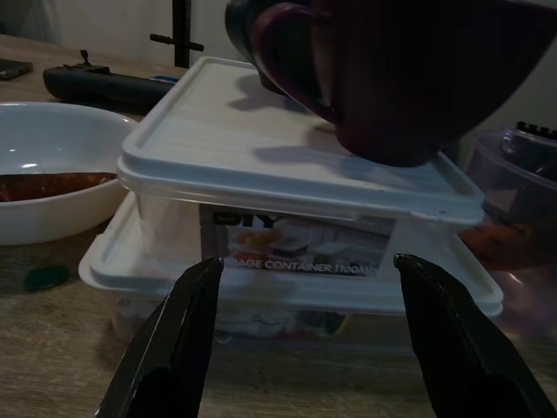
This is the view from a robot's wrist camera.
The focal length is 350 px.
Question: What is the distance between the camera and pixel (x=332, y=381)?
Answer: Relative to the camera, pixel (x=332, y=381) sits at a depth of 7.0 in.

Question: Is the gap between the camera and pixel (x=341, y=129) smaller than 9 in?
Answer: Yep

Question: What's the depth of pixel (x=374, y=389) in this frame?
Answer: In camera coordinates, pixel (x=374, y=389) has a depth of 7.1 in.

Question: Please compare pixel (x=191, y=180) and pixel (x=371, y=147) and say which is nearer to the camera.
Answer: Of pixel (x=191, y=180) and pixel (x=371, y=147), the camera is closer to pixel (x=191, y=180).

